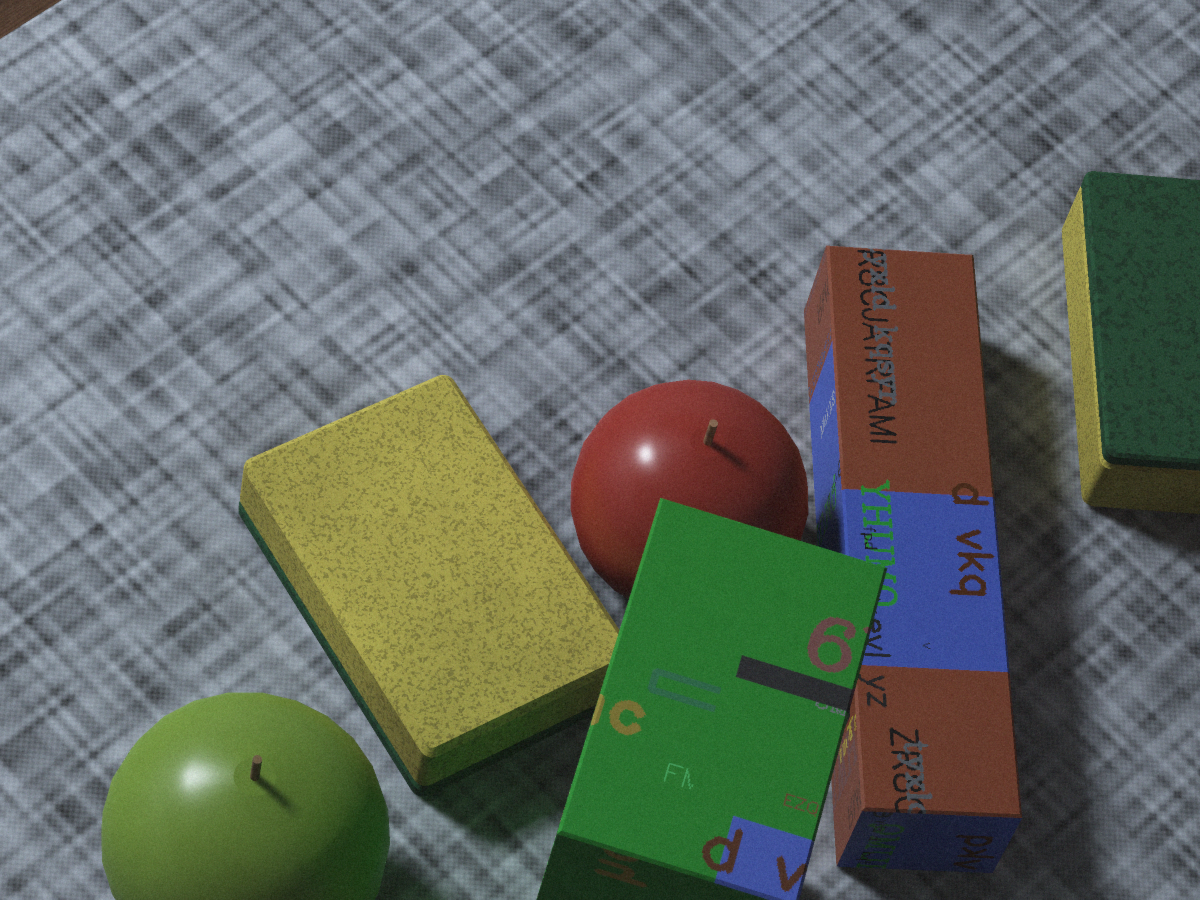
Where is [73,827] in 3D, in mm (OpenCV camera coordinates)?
(-146, 105, 1084)

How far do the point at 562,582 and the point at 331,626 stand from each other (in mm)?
67

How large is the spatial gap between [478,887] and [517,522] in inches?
4.20

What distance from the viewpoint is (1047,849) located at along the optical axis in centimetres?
112.5

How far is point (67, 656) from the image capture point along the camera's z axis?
111.2cm

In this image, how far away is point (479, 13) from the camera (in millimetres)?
1252

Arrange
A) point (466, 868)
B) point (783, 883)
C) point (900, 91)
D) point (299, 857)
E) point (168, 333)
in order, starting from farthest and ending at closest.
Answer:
point (900, 91) → point (168, 333) → point (466, 868) → point (299, 857) → point (783, 883)

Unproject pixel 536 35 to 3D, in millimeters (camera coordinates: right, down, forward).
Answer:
(-20, -133, 1251)

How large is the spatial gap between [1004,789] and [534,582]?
14.6cm

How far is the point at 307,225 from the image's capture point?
1.200m

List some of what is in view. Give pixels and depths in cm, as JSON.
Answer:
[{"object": "box", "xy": [935, 548], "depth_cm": 112.7}]

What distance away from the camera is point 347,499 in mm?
1119

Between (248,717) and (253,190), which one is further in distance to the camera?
(253,190)

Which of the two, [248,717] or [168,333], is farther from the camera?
[168,333]

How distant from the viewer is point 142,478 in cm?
114.5

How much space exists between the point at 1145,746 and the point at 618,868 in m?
0.272

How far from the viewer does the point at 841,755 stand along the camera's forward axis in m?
1.113

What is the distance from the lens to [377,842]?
3.407 ft
